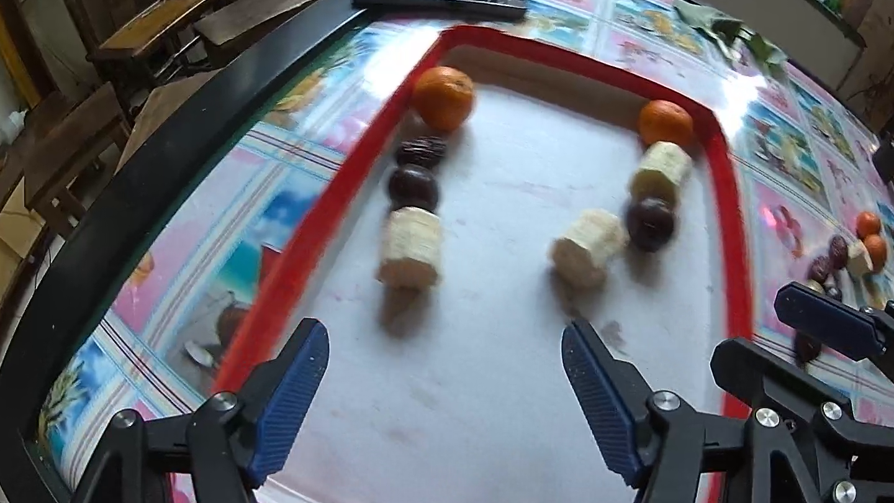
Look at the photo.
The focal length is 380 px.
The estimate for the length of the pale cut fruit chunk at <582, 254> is 36 mm.
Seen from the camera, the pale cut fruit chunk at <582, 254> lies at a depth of 153 mm.
